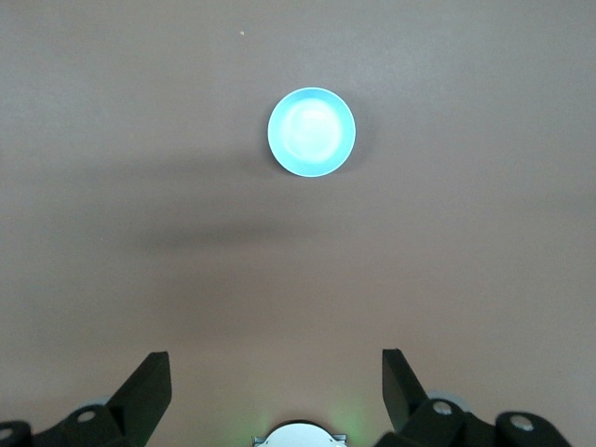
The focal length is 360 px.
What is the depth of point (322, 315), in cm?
62.8
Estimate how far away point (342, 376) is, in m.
0.667
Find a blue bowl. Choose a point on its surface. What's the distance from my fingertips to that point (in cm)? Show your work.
Where the fingertips would meet: pixel (276, 356), depth ≈ 16.4 cm
Blue bowl: pixel (312, 130), depth ≈ 52.4 cm
Ahead = object depth − fingertip depth = 52.4 − 16.4 = 36.0 cm
Right of the fingertips ≈ 2.8 cm
Down from the fingertips ≈ -19.7 cm
Total distance = √(ahead² + right² + down²) = √(36.0² + 2.8² + (-19.7)²) = 41.1 cm
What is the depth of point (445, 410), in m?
0.101
